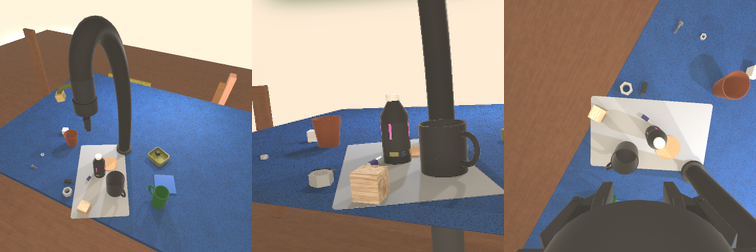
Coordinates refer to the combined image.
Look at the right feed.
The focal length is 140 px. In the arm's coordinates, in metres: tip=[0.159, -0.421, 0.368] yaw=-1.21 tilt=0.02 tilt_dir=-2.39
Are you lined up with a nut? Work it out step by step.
Nut: at (623, 85)
Going straight down, the gripper lands at: (636, 127)
Gap right in the image ≈ -0.042 m
Gap up in the image ≈ 0.141 m
Image right, in the arm's axes = (cos(yaw), sin(yaw)) = (cos(-1.21), sin(-1.21)) = (0.353, -0.936)
Image up, in the arm's axes = (-sin(yaw), cos(yaw)) = (0.936, 0.353)
Move = gap right × image right + gap up × image up = -0.042 × (0.353, -0.936) + 0.141 × (0.936, 0.353) = (0.117, 0.089) m
Goal = tip + move = (0.159, -0.421) + (0.117, 0.089) = (0.276, -0.332) m
Length of the move = √(0.117² + 0.089²) = 0.147 m
Lined up (within 0.02 m)? 0.147 ≥ 0.02, so no
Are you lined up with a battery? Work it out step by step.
Battery: at (647, 119)
Going straight down, the gripper lands at: (636, 127)
Gap right in the image ≈ 0.039 m
Gap up in the image ≈ 0.027 m
Image right, in the arm's axes = (cos(yaw), sin(yaw)) = (cos(-1.21), sin(-1.21)) = (0.353, -0.936)
Image up, in the arm's axes = (-sin(yaw), cos(yaw)) = (0.936, 0.353)
Move = gap right × image right + gap up × image up = 0.039 × (0.353, -0.936) + 0.027 × (0.936, 0.353) = (0.039, -0.027) m
Goal = tip + move = (0.159, -0.421) + (0.039, -0.027) = (0.198, -0.448) m
Length of the move = √(0.039² + (-0.027)²) = 0.047 m
Lined up (within 0.02 m)? 0.047 ≥ 0.02, so no
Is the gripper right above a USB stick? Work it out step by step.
USB stick: at (643, 88)
Going straight down, the gripper lands at: (636, 127)
Gap right in the image ≈ 0.025 m
Gap up in the image ≈ 0.131 m
Image right, in the arm's axes = (cos(yaw), sin(yaw)) = (cos(-1.21), sin(-1.21)) = (0.353, -0.936)
Image up, in the arm's axes = (-sin(yaw), cos(yaw)) = (0.936, 0.353)
Move = gap right × image right + gap up × image up = 0.025 × (0.353, -0.936) + 0.131 × (0.936, 0.353) = (0.131, 0.023) m
Goal = tip + move = (0.159, -0.421) + (0.131, 0.023) = (0.290, -0.398) m
Length of the move = √(0.131² + 0.023²) = 0.133 m
Lined up (within 0.02 m)? 0.133 ≥ 0.02, so no
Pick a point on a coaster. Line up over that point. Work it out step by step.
Coaster: at (669, 148)
Going straight down, the gripper lands at: (636, 127)
Gap right in the image ≈ 0.122 m
Gap up in the image ≈ -0.080 m
Image right, in the arm's axes = (cos(yaw), sin(yaw)) = (cos(-1.21), sin(-1.21)) = (0.353, -0.936)
Image up, in the arm's axes = (-sin(yaw), cos(yaw)) = (0.936, 0.353)
Move = gap right × image right + gap up × image up = 0.122 × (0.353, -0.936) + (-0.080) × (0.936, 0.353) = (-0.032, -0.142) m
Goal = tip + move = (0.159, -0.421) + (-0.032, -0.142) = (0.127, -0.563) m
Length of the move = √((-0.032)² + (-0.142)²) = 0.146 m
Lined up to begin with (within 0.02 m)? 0.146 ≥ 0.02, so no
